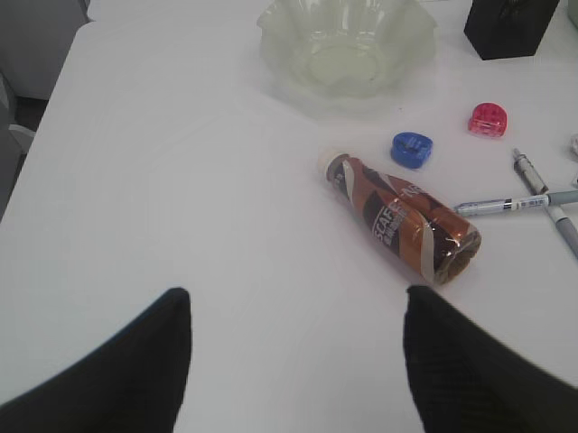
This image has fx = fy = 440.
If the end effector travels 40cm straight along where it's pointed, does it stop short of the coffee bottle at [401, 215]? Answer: no
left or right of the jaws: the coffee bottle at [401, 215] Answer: right
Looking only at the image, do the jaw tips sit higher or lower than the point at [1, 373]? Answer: higher
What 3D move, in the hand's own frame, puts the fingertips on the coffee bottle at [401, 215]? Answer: right 8.8cm, down 7.0cm, forward 23.7cm
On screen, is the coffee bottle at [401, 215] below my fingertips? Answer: no
